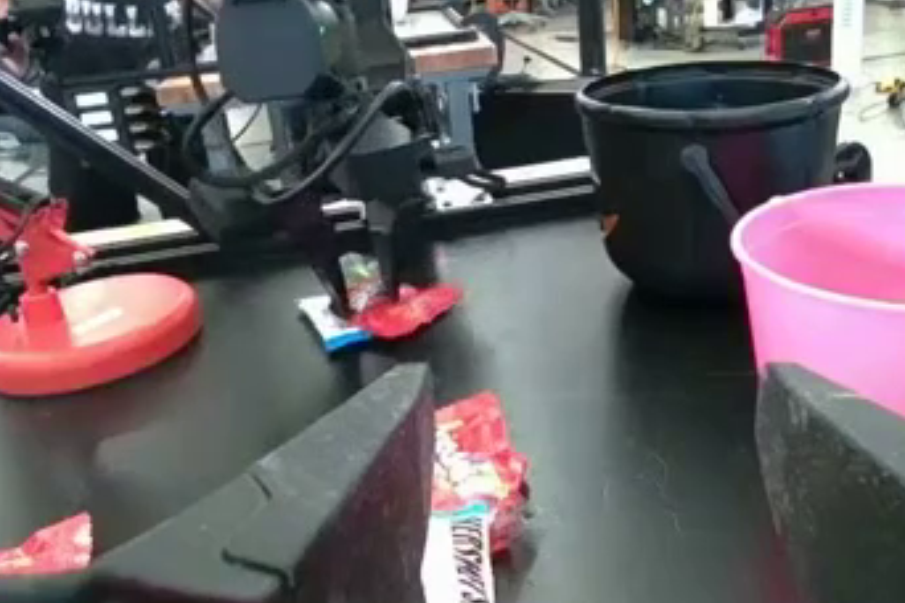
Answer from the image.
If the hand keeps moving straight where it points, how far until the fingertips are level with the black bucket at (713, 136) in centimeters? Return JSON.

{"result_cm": 39.7}

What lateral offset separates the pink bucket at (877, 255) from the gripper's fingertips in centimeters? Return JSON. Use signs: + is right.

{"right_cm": 16.4}

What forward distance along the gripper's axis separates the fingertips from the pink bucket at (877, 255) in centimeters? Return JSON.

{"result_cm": 29.4}

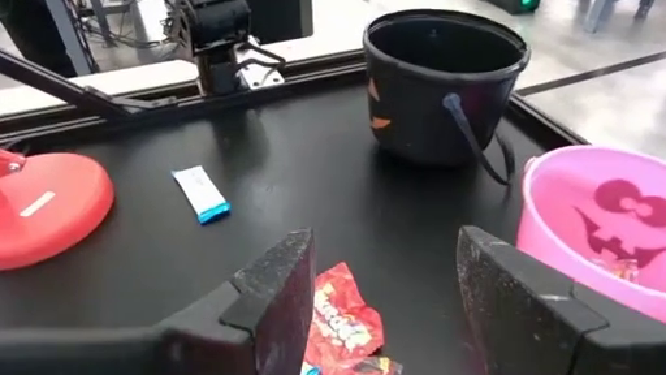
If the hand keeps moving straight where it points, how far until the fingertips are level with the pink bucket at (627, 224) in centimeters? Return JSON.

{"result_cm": 22.5}

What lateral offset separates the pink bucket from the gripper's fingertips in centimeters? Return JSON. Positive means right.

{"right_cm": 22.7}

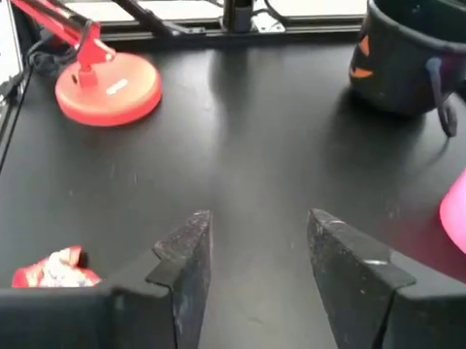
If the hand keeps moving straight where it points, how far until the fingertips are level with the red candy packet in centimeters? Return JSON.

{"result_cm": 14.1}

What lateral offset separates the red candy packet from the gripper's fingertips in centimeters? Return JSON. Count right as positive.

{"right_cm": -17.1}

